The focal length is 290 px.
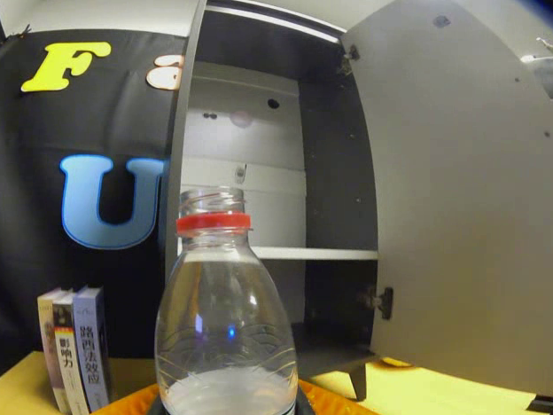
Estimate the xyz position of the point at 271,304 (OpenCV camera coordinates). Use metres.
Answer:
(-0.001, 0.043, 0.104)

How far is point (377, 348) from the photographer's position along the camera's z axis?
392 millimetres

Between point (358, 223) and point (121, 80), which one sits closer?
point (358, 223)

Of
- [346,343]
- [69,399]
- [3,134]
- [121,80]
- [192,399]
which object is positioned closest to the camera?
[192,399]

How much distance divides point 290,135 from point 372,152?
0.29 meters

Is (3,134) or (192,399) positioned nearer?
(192,399)

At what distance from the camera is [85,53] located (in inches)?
27.33

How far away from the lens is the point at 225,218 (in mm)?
109

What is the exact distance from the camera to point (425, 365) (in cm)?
30.3

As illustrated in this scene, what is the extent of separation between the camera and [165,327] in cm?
9.4

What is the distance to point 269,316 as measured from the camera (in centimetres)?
10.0

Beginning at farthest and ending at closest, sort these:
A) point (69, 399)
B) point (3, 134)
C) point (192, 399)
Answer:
point (3, 134) > point (69, 399) > point (192, 399)

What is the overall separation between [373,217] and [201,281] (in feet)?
1.40

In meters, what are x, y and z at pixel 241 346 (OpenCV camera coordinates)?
(-0.011, 0.055, 0.088)

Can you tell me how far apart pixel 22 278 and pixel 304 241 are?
2.400 feet

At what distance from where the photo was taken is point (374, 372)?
1.740ft

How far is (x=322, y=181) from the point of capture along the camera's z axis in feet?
2.11

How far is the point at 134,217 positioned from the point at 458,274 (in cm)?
70.8

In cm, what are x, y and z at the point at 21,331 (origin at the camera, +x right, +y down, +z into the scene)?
(-64.4, 33.4, 43.4)

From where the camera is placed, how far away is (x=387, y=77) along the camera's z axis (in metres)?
0.45

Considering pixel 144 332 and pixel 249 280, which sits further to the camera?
pixel 144 332

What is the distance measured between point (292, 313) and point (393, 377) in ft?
1.01

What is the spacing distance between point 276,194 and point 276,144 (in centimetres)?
15.2
